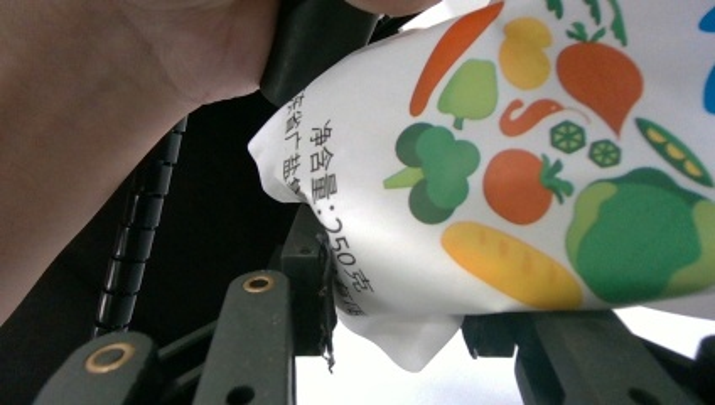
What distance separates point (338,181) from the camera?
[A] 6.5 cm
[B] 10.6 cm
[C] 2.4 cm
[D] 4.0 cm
A
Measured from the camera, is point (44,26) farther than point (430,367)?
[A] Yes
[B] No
B
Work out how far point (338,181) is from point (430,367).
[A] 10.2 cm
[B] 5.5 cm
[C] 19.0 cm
C
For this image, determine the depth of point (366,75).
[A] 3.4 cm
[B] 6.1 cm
B
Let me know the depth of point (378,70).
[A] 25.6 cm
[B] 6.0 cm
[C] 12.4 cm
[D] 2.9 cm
B
